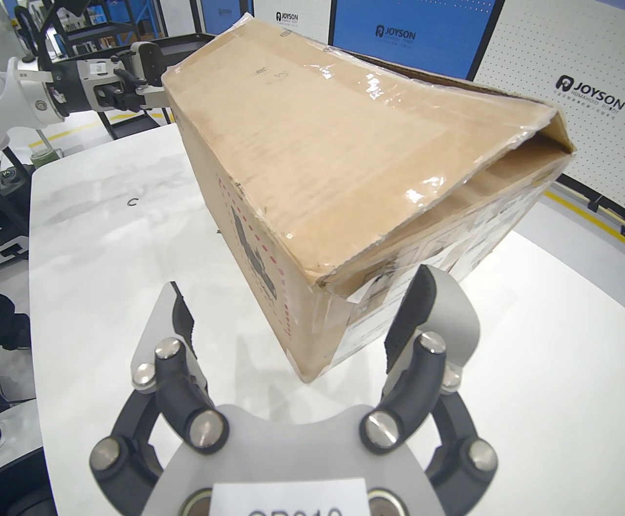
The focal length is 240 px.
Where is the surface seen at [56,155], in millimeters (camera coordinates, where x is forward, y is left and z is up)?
(708, 794, 340)

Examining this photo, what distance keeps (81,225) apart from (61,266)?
0.077m

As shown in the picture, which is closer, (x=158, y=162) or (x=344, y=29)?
(x=158, y=162)

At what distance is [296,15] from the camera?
94.35 inches

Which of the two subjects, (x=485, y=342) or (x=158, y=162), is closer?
(x=485, y=342)

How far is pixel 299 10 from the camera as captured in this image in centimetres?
234.8

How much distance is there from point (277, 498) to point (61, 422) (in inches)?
10.18

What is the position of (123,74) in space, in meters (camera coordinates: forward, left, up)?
(0.262, 0.215, 0.222)

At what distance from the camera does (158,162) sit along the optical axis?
0.441m

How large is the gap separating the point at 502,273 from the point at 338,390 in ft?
0.838

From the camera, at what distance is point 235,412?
0.199 ft

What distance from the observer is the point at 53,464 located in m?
0.167

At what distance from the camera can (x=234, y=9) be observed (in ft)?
8.652

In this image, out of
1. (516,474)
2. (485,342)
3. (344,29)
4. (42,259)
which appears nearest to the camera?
(516,474)

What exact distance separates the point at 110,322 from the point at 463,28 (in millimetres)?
2590

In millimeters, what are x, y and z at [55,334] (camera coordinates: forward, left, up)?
(232, 254, -76)

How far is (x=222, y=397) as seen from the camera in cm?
20.4

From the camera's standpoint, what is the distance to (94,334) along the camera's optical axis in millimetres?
234

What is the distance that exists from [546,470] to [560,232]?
1.808 m

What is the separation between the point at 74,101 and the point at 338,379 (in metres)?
0.432

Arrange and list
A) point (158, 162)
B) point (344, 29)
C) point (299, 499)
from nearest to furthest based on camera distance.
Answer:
point (299, 499) < point (158, 162) < point (344, 29)

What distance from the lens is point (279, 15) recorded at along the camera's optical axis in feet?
8.304

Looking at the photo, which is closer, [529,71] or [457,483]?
[457,483]
